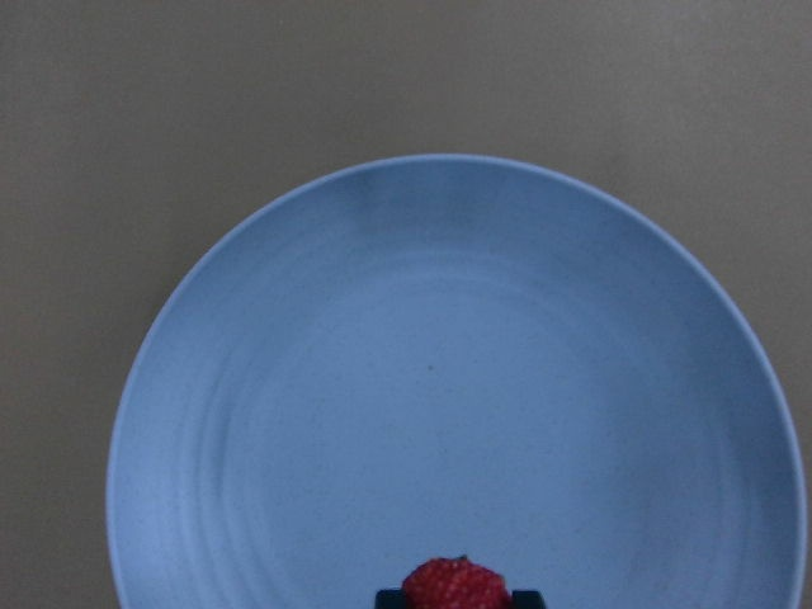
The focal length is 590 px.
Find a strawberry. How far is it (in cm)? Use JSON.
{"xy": [444, 582], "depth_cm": 14.0}
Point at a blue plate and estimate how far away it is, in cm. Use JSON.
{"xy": [449, 355], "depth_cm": 21.9}
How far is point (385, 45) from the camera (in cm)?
24.6
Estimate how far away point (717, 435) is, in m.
0.193
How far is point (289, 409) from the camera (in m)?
0.221
